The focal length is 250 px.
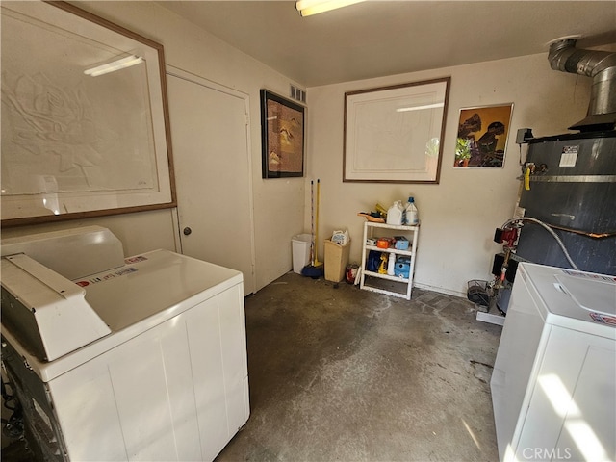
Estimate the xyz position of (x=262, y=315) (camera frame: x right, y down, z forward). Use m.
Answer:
(-0.45, 0.83, 2.48)

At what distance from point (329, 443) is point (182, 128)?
2.23m

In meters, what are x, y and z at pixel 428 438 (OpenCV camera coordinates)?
(0.66, 1.13, 1.36)

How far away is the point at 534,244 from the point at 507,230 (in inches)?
9.6

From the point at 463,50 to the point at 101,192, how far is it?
302 centimetres

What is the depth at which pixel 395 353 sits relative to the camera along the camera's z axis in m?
1.98

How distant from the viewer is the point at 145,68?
158cm

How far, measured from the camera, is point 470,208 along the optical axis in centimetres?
271

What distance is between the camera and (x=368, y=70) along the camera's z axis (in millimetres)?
2703

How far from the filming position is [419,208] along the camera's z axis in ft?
9.69

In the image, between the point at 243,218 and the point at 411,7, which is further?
the point at 243,218

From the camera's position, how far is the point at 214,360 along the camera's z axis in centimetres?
112

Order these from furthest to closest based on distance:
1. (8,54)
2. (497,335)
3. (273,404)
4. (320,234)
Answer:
(320,234), (497,335), (273,404), (8,54)

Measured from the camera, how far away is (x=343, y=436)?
4.46ft

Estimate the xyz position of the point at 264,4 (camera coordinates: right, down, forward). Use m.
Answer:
(-0.29, -1.48, 1.63)

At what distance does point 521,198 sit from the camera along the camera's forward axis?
219 cm

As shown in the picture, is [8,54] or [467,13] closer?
[8,54]

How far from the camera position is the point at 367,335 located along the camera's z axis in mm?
2188

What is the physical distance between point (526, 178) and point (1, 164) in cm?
325

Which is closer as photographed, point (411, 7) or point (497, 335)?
point (411, 7)

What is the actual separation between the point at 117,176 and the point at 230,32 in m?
1.44

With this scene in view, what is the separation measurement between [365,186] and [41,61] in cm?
286

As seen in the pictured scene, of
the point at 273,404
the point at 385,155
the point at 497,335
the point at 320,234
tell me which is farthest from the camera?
the point at 320,234
